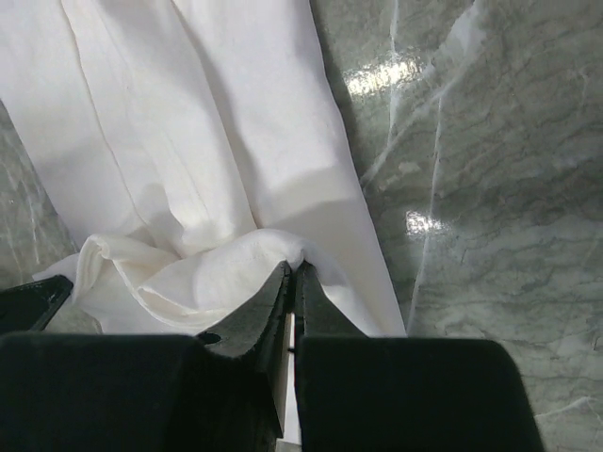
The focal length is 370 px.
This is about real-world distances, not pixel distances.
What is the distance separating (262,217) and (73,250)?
22.7 cm

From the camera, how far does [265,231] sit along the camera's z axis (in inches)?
6.47

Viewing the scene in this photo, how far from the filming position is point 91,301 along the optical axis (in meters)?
0.249

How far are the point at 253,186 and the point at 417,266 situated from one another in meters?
0.095

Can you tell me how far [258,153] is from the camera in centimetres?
19.4

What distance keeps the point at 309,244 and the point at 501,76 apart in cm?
9.7

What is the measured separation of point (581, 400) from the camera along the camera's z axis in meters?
0.171

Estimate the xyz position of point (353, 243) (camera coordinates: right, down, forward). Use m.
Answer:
(0.023, 0.010, 0.191)

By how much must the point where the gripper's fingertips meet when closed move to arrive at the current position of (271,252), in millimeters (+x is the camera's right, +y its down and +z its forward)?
(-11, -6, 12)

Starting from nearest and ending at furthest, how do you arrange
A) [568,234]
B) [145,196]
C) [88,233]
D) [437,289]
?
[568,234] < [437,289] < [145,196] < [88,233]

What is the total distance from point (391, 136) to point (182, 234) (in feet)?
0.461

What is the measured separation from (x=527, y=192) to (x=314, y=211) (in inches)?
3.77

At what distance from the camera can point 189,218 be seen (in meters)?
0.219

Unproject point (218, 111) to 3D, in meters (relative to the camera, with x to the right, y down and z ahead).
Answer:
(-0.047, -0.058, 0.191)

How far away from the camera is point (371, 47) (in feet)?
0.503

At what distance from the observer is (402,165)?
16.7 cm

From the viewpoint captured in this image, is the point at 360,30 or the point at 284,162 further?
the point at 284,162

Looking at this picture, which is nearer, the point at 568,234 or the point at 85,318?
the point at 568,234

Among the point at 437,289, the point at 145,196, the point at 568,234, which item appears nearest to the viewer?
the point at 568,234

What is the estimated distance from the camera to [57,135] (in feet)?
0.866

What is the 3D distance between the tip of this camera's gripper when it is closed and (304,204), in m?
0.052

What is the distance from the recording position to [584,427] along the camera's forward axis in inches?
6.89

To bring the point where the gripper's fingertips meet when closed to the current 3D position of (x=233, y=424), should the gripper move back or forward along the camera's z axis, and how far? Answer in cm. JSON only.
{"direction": "back", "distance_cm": 9.7}

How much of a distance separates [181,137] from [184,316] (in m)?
0.101

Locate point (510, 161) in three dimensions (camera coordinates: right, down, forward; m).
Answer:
(0.080, -0.025, 0.146)

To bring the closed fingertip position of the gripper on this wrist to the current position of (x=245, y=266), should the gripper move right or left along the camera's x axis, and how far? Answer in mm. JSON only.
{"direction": "left", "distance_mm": 26}
